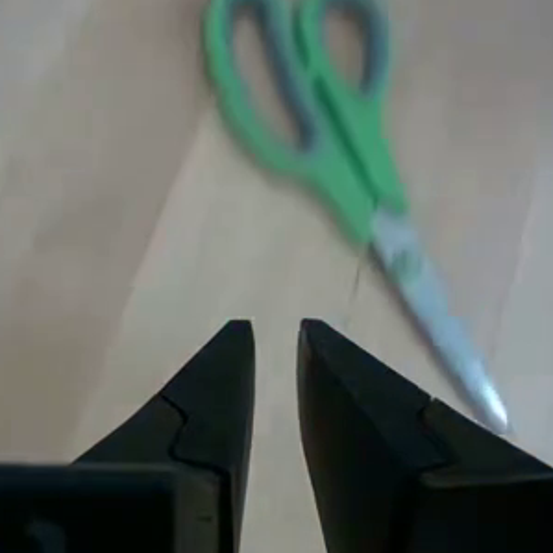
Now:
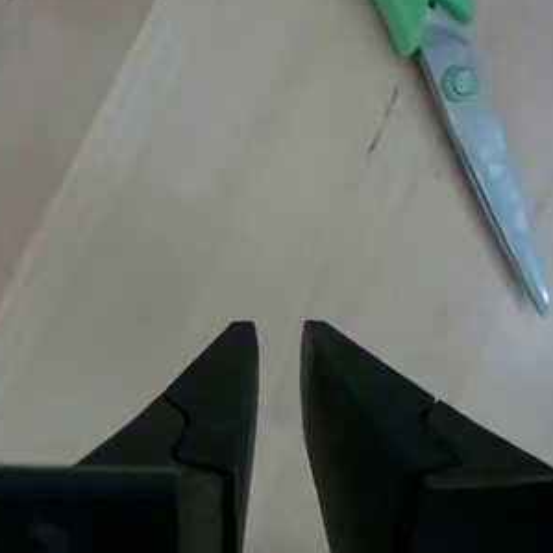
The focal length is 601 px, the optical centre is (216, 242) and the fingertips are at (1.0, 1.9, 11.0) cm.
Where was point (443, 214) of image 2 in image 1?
[411, 370]
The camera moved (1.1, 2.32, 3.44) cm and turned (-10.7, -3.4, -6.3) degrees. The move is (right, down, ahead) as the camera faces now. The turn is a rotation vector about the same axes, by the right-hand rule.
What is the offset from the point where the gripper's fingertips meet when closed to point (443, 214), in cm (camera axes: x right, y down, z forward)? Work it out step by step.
In image 1: (411, 370)
Lens distortion: small
Corrected for the turn = (411, 370) rotated by (10.7, 3.4, 6.3) degrees = (437, 280)
Shift in y = 280 − 214 = 66 px
Pixels from centre = 280 − 242 = 38 px
Depth = (focal length × move down − pixels from centre × move ahead) / shift = (601 × 2.32 − 38 × 3.44) / 66 = (1394.32 − 130.72) / 66 = 1263.6 / 66 = 19.1 cm
Right of the camera = (x − centre x) × depth / focal length = (443 − 216) × 19.1 / 601 = 7.2 cm
Down from the camera = (y − centre y) × depth / focal length = (214 − 242) × 19.1 / 601 = -0.9 cm
From the fingertips = (right, down, depth) − fingertips = (7.2, -0.9, 19.1) − (1.0, 1.9, 11.0) = (6.2, -2.8, 8.1) cm
Would the fingertips close on that exact spot? no
